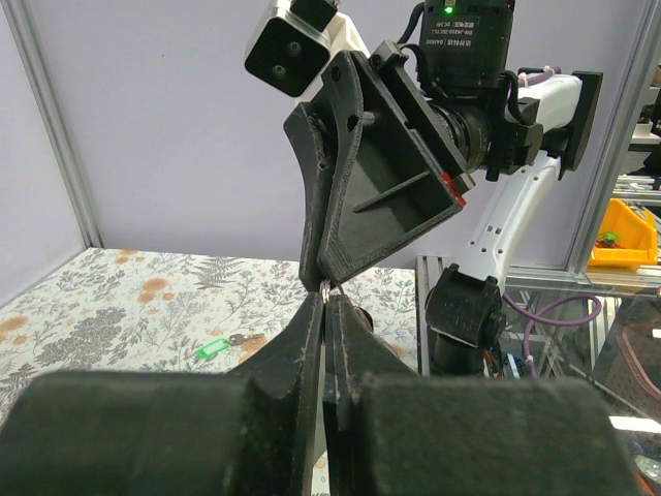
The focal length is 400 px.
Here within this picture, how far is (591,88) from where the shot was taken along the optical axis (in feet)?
1.507

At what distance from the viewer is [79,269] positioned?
79.5 centimetres

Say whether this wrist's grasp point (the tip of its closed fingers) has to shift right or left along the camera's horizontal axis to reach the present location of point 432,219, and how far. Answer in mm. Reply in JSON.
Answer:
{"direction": "right", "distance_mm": 49}

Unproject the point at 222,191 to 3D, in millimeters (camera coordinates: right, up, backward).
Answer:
(-226, 126, -820)

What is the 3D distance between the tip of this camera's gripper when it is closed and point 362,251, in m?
0.028

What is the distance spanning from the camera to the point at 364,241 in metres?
0.166

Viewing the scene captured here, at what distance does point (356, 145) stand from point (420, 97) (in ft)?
0.179

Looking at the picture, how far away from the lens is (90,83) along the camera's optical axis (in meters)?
0.757

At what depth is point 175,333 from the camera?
621 millimetres

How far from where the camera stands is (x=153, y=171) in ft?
2.701

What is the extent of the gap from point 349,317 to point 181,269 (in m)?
0.741

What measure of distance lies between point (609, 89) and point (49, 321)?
0.979 metres

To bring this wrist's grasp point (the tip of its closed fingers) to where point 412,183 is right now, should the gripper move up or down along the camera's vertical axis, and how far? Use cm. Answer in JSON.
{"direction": "up", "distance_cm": 5.2}

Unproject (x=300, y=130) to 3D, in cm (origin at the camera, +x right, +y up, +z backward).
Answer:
(-1.8, 6.8, -22.3)

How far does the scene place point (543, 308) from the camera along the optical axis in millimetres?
682

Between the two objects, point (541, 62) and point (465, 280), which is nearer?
point (465, 280)

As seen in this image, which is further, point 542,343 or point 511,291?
point 511,291

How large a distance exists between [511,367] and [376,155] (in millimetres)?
473

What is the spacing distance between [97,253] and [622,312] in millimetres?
1008

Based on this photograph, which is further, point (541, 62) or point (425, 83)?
point (541, 62)

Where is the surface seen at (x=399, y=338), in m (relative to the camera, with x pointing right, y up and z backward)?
(0.100, -0.129, -0.608)

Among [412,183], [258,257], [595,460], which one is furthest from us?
[258,257]

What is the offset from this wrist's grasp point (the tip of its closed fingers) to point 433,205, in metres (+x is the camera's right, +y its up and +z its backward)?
(0.052, 0.042, -0.043)

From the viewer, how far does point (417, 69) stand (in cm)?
26.4

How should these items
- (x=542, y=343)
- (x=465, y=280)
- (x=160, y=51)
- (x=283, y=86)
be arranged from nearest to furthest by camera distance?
(x=283, y=86)
(x=465, y=280)
(x=542, y=343)
(x=160, y=51)

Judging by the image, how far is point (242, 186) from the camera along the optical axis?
2.654 feet
